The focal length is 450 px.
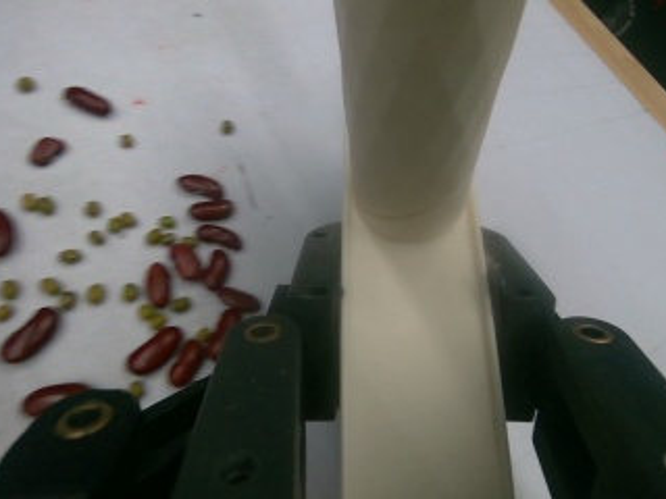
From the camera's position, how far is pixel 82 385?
0.124 m

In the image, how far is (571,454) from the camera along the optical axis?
2.44 inches

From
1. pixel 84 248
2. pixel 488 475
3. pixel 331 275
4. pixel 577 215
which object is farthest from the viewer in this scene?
pixel 577 215

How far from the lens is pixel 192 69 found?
0.195 m

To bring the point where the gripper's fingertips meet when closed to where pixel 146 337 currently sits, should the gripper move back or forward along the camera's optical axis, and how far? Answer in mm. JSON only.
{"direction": "forward", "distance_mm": 24}

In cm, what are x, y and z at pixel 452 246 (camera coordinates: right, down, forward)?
(2.5, -0.1, 9.1)

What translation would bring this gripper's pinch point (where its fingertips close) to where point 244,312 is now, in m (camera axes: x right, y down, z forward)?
(-0.045, 0.014, 0.035)

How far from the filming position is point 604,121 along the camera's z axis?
0.274 meters

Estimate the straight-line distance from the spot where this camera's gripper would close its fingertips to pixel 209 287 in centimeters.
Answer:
6.6

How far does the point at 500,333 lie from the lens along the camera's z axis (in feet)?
0.258

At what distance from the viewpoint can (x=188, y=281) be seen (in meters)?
0.146

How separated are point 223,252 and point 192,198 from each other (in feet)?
0.083

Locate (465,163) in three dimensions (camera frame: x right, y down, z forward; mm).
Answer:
(25, -16, 85)

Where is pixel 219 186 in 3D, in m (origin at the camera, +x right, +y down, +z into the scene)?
(-0.040, -0.023, 0.167)

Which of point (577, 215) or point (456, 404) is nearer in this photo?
point (456, 404)

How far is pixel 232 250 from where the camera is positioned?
157 millimetres

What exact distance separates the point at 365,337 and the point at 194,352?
7.2 cm

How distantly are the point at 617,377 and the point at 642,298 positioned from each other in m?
0.181

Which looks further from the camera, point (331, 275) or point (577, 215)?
point (577, 215)

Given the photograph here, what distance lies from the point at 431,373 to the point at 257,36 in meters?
0.196

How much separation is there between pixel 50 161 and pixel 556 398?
6.44 inches

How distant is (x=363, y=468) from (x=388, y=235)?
0.045 metres

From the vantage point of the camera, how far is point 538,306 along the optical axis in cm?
7.6

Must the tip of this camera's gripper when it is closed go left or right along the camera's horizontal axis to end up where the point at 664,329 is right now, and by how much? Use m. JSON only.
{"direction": "right", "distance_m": 0.137}

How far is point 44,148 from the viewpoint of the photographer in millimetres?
156

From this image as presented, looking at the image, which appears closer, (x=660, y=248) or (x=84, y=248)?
(x=84, y=248)

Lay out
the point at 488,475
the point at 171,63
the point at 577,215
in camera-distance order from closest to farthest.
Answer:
1. the point at 488,475
2. the point at 171,63
3. the point at 577,215
